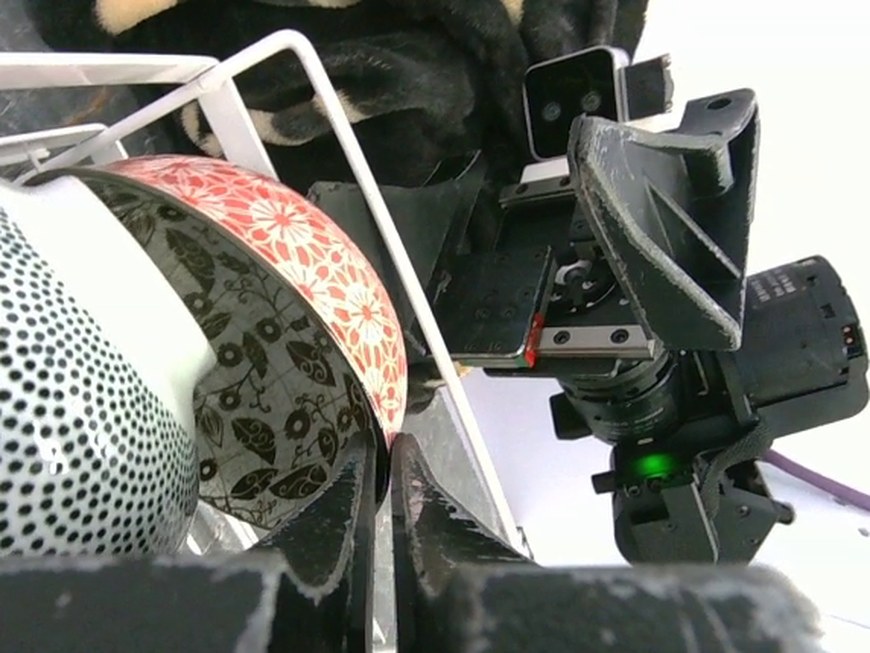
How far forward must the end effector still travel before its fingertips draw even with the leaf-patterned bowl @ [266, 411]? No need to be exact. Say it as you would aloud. three centimetres
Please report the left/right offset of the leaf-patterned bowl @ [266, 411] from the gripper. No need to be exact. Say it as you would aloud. four centimetres to the left
